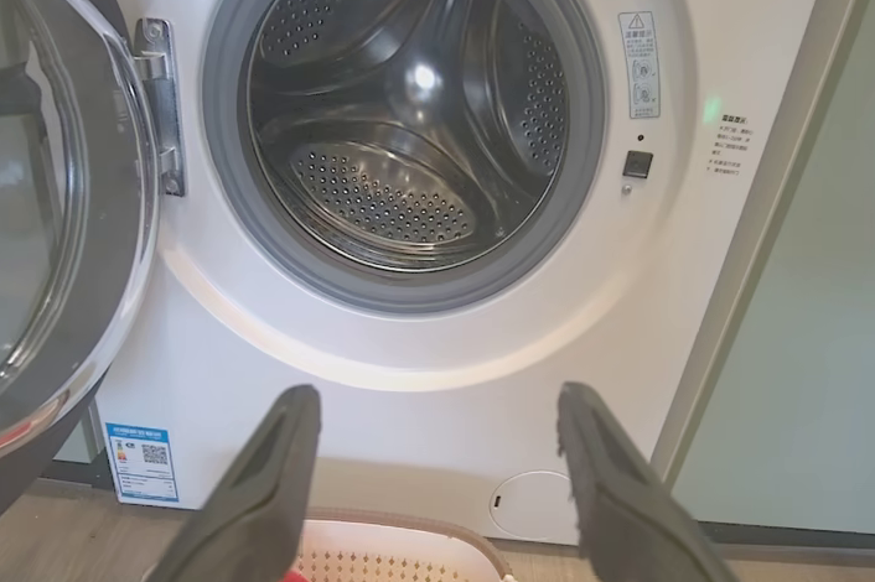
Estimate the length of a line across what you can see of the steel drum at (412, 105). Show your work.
Real span ≈ 26.0 cm
Edge pixels: (250, 105), (565, 105)
Span in pixels = 565 - 250 = 315 px
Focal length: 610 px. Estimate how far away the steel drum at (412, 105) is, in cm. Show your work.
Distance = focal length · real span / span in pixels = 610 · 26.0 / 315 = 50.3 cm
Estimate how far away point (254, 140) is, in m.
0.518
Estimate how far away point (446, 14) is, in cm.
46.9
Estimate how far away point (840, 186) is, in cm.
52.7
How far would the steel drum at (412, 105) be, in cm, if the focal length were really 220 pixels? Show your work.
Distance = focal length · real span / span in pixels = 220 · 26.0 / 315 = 18.2 cm
